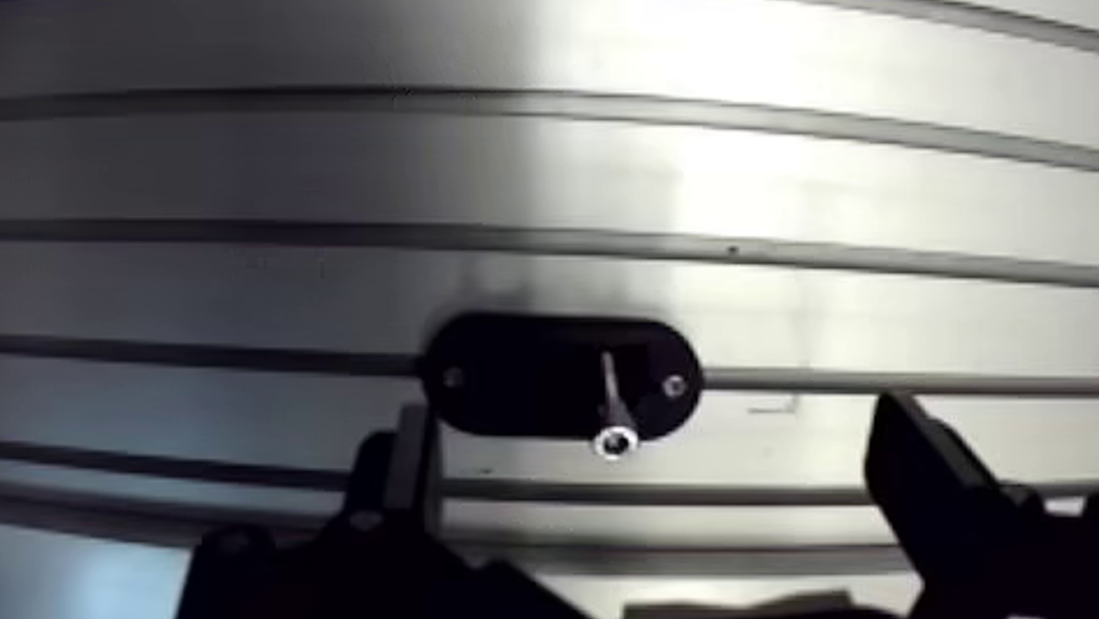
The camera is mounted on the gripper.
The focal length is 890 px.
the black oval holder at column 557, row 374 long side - 10.5 centimetres
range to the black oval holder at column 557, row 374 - 31.9 centimetres
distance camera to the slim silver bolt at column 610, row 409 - 29.3 centimetres
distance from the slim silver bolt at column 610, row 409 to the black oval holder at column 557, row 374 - 3.3 centimetres
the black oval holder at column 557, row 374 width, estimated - 4.6 centimetres
